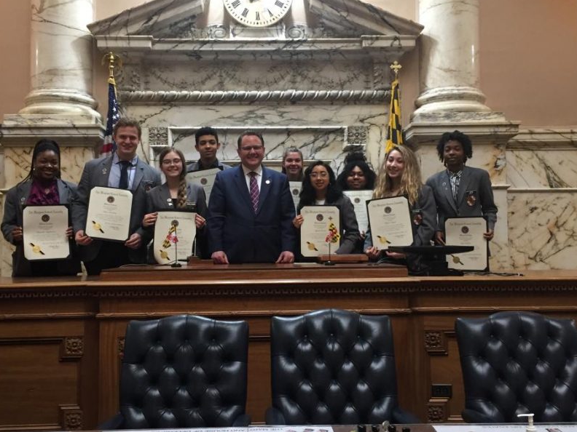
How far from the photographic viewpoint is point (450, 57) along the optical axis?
6.82m

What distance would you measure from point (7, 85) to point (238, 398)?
18.7 ft

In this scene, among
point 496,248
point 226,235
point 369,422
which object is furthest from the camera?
point 496,248

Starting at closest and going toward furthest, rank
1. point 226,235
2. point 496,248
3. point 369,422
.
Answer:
point 369,422, point 226,235, point 496,248

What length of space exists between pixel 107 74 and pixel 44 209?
314 centimetres

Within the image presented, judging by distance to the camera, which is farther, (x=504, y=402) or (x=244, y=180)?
(x=244, y=180)

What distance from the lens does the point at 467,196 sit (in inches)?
194

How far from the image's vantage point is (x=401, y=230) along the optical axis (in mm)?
4350

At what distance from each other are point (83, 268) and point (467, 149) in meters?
4.08

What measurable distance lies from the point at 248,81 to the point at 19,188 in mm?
3191

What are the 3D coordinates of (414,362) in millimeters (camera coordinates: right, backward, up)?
(707, -3512, -826)

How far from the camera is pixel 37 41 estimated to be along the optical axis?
261 inches

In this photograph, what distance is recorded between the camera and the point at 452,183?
196 inches

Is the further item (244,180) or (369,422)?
(244,180)

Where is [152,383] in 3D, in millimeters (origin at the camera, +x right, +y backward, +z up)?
(-580, -2646, -716)

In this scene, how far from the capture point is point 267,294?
346 centimetres

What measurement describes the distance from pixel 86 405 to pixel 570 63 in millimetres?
6465

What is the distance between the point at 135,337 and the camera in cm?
267

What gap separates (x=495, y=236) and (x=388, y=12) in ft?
8.87

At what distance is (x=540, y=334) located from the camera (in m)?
2.77

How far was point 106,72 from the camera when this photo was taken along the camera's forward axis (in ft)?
22.7

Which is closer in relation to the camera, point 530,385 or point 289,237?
point 530,385

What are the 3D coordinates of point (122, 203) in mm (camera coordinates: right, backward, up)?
(-1161, -4303, 89)
